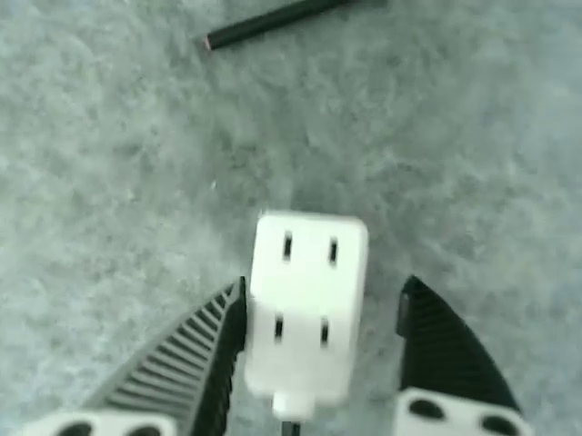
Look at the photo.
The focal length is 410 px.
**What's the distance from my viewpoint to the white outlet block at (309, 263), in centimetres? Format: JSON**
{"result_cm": 10.6}

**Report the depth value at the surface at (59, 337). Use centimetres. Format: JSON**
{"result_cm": 14.0}

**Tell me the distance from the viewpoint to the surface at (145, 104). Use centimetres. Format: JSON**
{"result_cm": 11.2}

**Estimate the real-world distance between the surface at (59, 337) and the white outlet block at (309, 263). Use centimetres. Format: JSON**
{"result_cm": 9.4}

